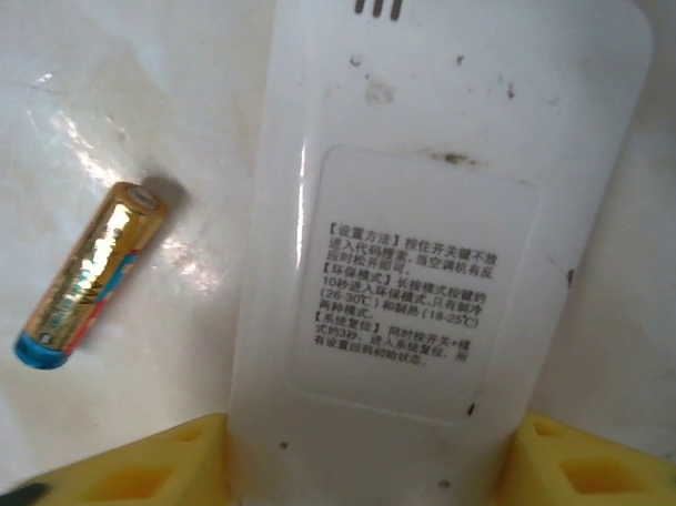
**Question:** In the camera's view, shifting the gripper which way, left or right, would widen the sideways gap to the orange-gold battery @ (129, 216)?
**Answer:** Right

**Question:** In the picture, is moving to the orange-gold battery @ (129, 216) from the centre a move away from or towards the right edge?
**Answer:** Away from

